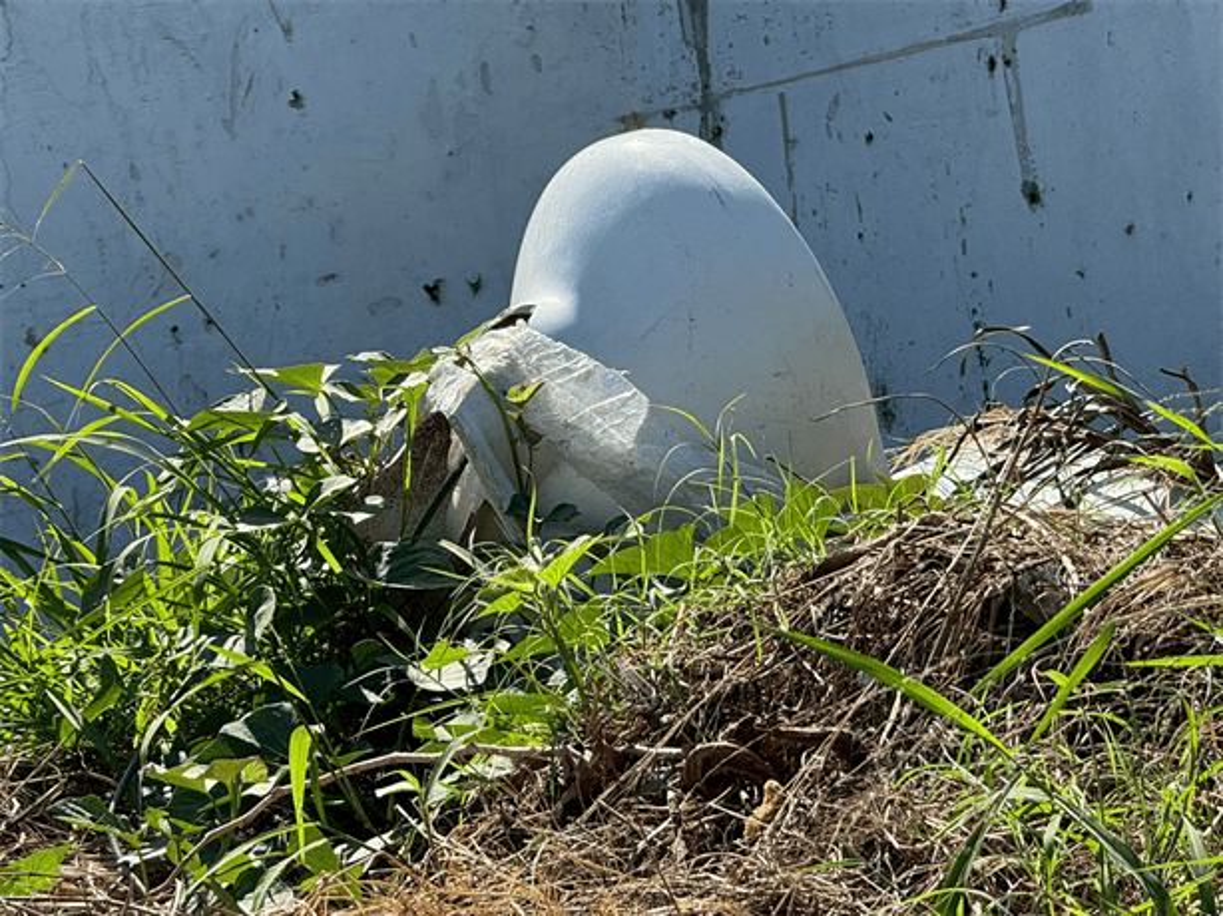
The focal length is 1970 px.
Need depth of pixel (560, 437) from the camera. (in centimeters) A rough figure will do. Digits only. 218
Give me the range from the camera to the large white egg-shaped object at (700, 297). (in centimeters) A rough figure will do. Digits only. 224
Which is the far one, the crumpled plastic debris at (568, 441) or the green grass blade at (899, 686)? crumpled plastic debris
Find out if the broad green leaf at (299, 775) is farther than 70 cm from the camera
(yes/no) yes
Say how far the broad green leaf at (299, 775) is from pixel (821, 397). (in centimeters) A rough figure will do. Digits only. 90
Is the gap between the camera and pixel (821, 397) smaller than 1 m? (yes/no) no
